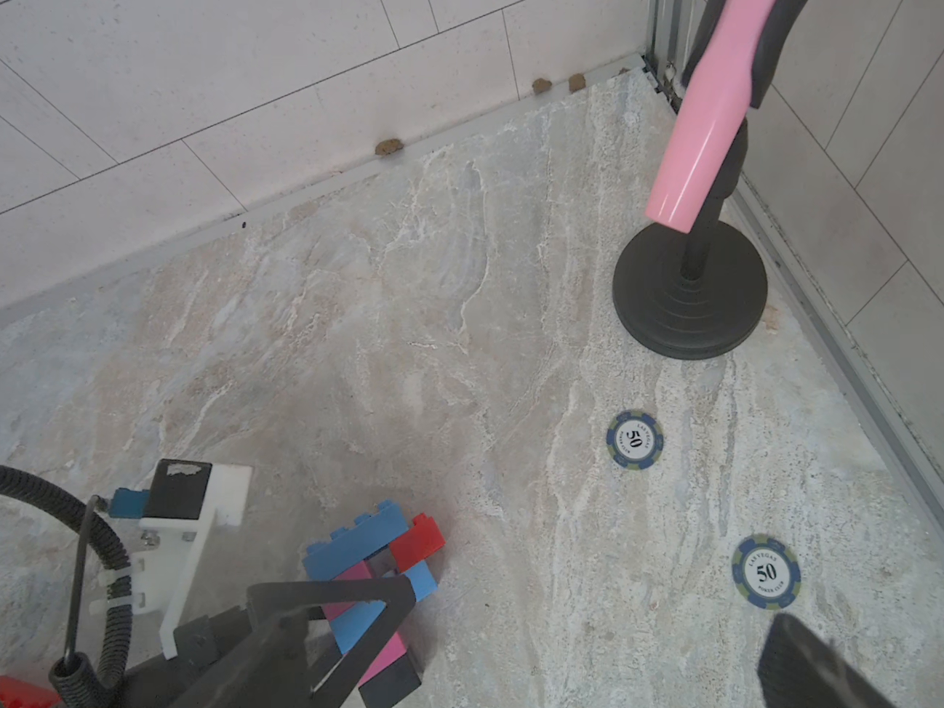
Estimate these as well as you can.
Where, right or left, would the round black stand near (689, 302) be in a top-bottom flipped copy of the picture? right
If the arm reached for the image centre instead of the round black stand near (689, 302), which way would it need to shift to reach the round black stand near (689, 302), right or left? right
